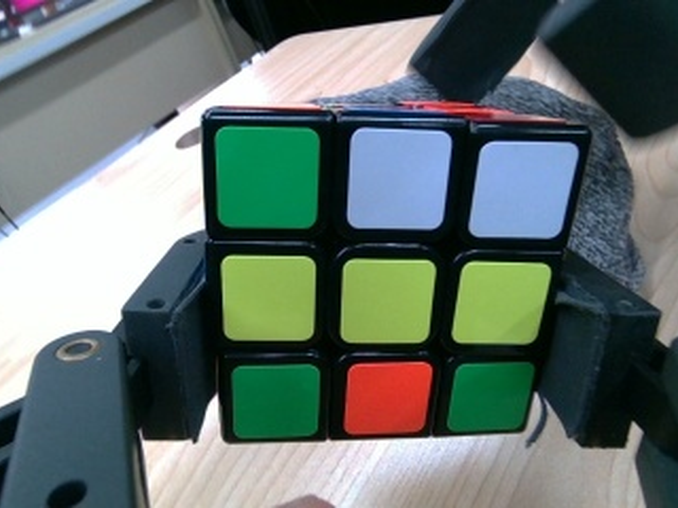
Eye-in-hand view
Which is the far one, the spot at pixel 458,327 or the spot at pixel 106,189?
The spot at pixel 106,189.
which is nearer, the spot at pixel 598,434 or the spot at pixel 179,68
The spot at pixel 598,434.
Is the camera more than 7 centimetres away from the spot at pixel 511,415? Write 1 for yes and 0 for no.
1
Does the gap between the lens and the spot at pixel 37,458 exceed 10 centimetres? Write 1 for yes and 0 for no.
0
What distance is the spot at pixel 465,358 from the camera at? Measure in cm. Round it.
9 centimetres.
How much is the distance from the spot at pixel 106,189 to the spot at pixel 458,327? Measure in cm. Round it.
42 centimetres.
